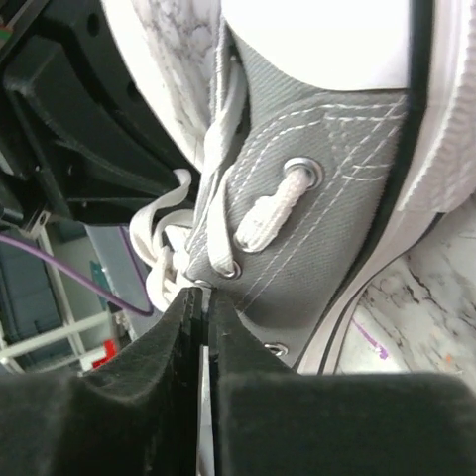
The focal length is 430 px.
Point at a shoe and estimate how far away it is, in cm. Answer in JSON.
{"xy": [367, 91], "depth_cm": 8.2}
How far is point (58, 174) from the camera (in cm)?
18.5
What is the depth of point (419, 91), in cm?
7.8
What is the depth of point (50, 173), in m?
0.181
